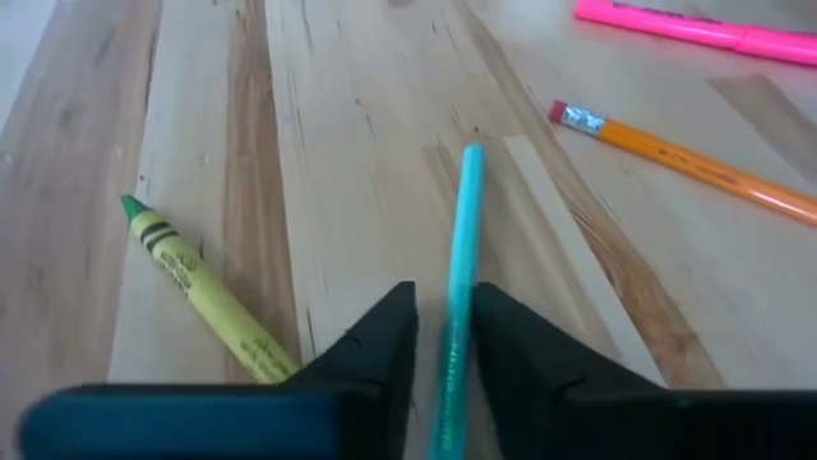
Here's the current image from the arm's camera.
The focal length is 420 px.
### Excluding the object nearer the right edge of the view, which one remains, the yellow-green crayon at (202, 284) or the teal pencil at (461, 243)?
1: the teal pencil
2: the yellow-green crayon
2

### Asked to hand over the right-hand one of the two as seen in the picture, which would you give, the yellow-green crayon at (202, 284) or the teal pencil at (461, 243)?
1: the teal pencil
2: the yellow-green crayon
1

